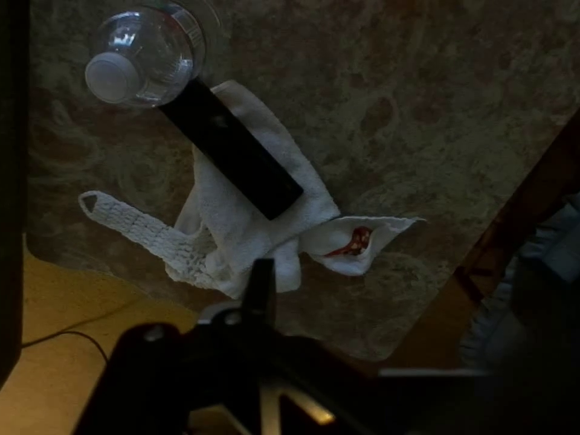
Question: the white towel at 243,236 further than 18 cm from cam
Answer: Yes

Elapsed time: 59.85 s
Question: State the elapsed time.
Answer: The elapsed time is 59.85 s.

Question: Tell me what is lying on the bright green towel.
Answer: The towel is white rather than bright green, and a long black object is lying on it.

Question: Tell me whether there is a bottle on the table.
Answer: Yes, there is a bottle on the table.

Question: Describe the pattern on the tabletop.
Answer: Mottled, swirling marbled pattern

